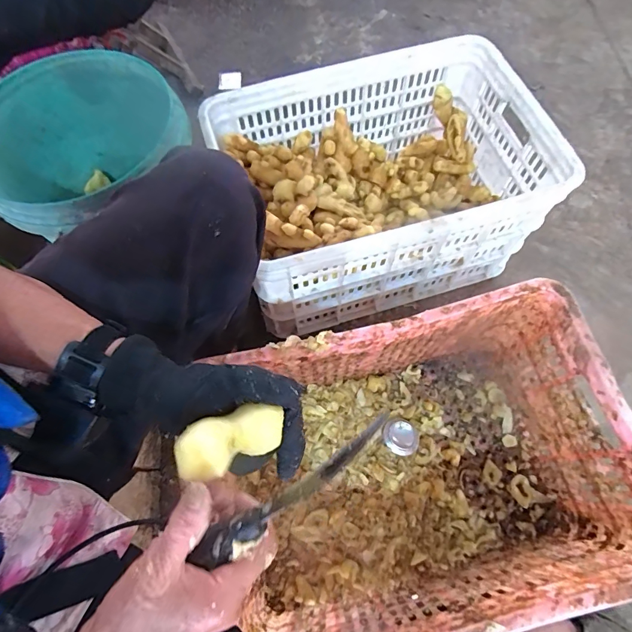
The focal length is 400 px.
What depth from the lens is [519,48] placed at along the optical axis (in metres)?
1.06

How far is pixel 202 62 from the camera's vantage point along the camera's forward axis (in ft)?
3.70

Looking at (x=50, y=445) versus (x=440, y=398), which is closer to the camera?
(x=50, y=445)

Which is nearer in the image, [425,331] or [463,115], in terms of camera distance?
[425,331]

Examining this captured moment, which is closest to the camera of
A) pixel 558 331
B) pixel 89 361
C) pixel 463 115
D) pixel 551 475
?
pixel 89 361

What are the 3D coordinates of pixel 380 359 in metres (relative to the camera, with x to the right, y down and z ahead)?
(0.101, 0.069, 0.635)

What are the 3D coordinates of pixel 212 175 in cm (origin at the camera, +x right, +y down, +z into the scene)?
(-10.5, -14.3, 40.9)

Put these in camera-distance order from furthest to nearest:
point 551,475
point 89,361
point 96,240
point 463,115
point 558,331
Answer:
1. point 463,115
2. point 551,475
3. point 558,331
4. point 96,240
5. point 89,361

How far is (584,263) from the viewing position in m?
0.84

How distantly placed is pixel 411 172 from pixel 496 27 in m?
0.65

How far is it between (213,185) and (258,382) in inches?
8.31

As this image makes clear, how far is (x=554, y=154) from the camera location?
622 millimetres

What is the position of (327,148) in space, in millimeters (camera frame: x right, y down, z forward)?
(22, -321, 771)

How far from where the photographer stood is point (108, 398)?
0.35 m

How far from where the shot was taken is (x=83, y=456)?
37.0 cm

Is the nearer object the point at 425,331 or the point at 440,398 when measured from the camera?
the point at 425,331

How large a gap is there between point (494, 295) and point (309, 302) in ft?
1.01

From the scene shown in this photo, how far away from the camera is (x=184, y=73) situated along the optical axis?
1036 millimetres

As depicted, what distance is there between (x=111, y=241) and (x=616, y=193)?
104.4 centimetres

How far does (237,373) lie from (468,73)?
73.5 cm

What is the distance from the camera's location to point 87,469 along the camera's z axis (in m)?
0.38

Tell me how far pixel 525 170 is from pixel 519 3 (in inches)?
31.83

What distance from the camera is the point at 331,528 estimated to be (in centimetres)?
62.0
